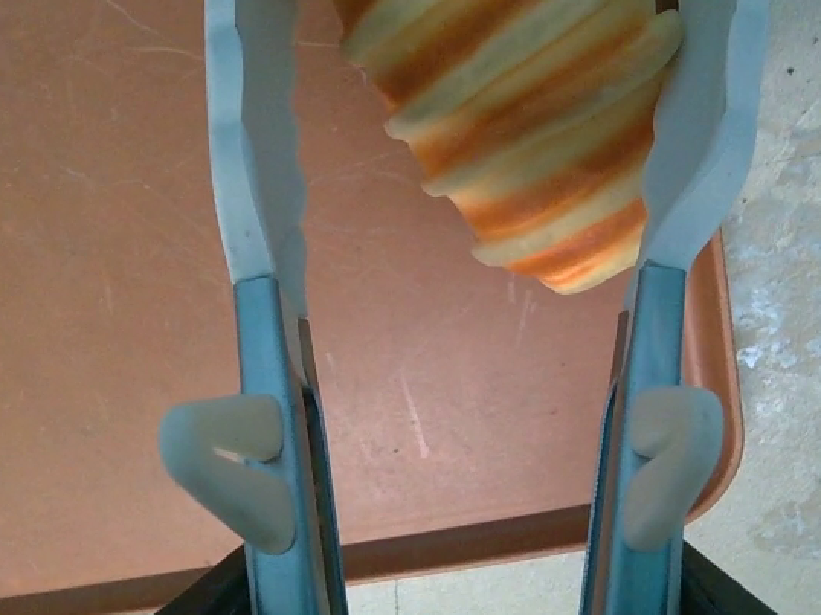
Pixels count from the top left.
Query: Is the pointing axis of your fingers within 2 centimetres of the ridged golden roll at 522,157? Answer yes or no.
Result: no
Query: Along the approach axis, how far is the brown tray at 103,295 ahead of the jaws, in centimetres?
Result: 10.8 centimetres
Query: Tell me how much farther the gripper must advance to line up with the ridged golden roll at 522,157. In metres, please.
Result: 0.057 metres
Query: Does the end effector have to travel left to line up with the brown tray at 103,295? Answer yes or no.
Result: yes
